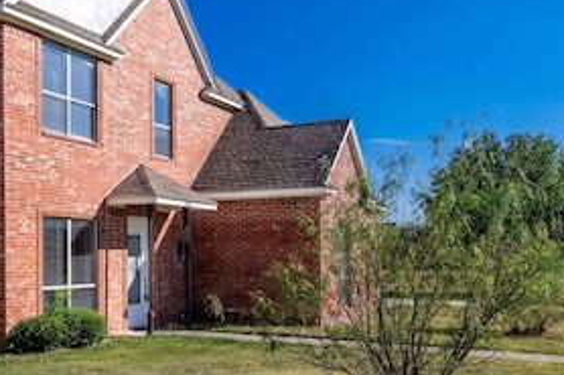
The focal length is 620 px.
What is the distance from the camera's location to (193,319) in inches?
630

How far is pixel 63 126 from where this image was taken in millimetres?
12541

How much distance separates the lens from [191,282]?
16.1 metres

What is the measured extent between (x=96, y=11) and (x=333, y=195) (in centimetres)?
692

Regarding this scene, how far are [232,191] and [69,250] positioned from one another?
4956mm

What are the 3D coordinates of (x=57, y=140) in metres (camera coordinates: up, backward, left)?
(0.89, -12.21, 4.46)

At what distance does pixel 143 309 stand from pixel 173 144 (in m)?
4.47

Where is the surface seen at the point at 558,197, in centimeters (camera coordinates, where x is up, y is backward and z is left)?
(-19, -931, -403)

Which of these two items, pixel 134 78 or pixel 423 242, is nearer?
pixel 423 242

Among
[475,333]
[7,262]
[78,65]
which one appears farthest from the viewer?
[78,65]

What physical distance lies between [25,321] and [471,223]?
794 centimetres

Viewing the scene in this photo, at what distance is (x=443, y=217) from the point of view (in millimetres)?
6734

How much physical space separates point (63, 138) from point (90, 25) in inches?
120

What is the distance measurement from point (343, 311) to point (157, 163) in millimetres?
9267

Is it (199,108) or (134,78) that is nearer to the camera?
(134,78)

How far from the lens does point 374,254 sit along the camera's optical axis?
6.85m

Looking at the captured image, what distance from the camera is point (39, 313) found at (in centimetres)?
1126

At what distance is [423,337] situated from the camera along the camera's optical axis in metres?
6.88

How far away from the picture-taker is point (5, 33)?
36.5 feet

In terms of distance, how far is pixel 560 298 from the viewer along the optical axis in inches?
274

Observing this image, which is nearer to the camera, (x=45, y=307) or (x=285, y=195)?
(x=45, y=307)

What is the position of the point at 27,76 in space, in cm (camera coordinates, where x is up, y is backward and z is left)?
(203, -1154, 474)

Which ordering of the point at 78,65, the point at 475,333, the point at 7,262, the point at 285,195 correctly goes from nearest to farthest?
the point at 475,333
the point at 7,262
the point at 78,65
the point at 285,195
